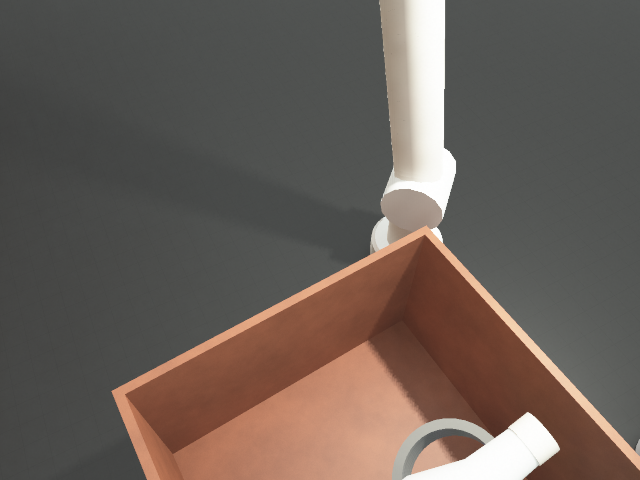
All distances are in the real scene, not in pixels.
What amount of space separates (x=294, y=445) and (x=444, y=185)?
0.305 meters

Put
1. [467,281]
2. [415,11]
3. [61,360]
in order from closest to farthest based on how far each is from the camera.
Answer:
[415,11]
[467,281]
[61,360]

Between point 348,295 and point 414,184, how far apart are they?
0.441ft

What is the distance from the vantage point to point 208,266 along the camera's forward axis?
2.221 feet

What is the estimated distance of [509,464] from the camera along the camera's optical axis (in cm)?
35.3

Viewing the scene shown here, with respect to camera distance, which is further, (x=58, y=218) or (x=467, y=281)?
(x=58, y=218)

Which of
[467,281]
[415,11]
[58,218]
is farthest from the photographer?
[58,218]

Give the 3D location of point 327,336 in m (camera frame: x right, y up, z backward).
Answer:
(0.007, -0.096, -0.542)

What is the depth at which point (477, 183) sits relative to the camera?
760 mm

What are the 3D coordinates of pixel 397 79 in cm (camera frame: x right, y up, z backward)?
(6.6, 13.6, -46.0)

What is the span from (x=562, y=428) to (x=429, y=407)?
0.157 meters

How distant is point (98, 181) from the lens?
76.0cm

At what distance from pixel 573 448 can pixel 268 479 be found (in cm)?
27.8

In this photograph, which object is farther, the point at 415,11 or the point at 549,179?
the point at 549,179

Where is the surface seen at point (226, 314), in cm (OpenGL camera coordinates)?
(-11.0, -8.7, -63.7)

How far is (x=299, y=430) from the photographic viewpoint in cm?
55.6

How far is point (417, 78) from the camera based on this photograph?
0.452 m

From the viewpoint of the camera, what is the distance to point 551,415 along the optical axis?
44.3 cm

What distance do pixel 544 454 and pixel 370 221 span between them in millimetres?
408

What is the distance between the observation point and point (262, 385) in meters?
0.541

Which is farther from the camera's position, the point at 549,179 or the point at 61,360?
the point at 549,179

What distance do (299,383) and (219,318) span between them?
12.4cm

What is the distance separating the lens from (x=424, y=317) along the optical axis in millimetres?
574
